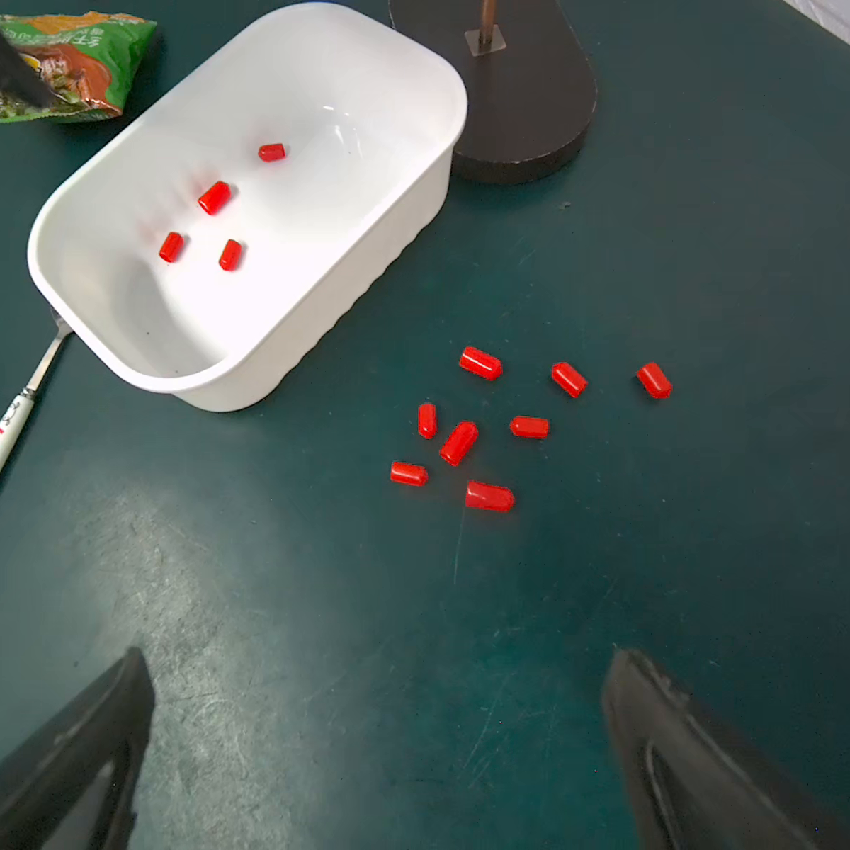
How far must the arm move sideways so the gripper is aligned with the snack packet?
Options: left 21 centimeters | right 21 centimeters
left 21 centimeters
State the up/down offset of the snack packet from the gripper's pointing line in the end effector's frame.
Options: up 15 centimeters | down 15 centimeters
up 15 centimeters
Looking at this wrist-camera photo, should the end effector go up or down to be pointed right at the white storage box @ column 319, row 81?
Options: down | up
up
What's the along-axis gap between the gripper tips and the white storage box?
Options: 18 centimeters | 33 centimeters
33 centimeters
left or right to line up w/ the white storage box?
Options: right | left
left
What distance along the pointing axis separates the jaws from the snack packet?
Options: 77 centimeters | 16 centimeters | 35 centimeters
35 centimeters
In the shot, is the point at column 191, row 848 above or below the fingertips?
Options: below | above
below
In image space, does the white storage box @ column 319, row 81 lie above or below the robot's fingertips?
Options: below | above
above
